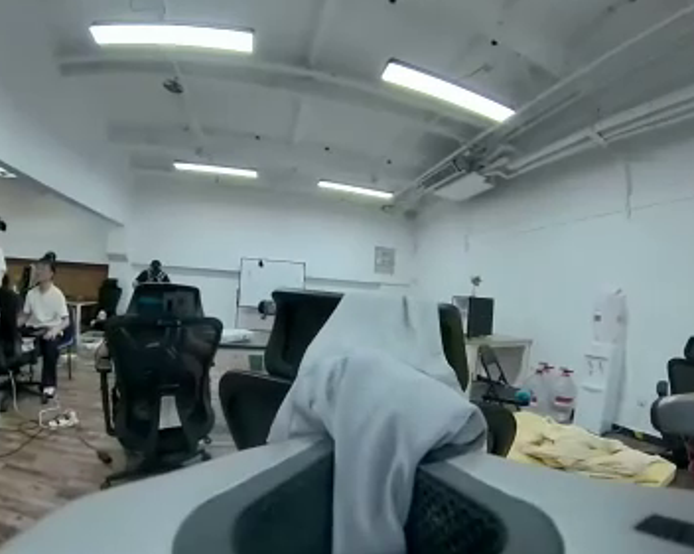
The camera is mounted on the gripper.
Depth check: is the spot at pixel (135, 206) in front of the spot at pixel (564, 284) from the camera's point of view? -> No.
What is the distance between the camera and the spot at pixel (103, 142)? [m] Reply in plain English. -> That's 3.49 m.
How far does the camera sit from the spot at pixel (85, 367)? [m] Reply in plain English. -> Somewhere near 2.75 m.
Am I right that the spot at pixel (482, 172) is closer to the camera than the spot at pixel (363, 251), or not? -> Yes.
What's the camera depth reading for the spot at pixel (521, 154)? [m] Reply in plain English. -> That's 2.97 m.
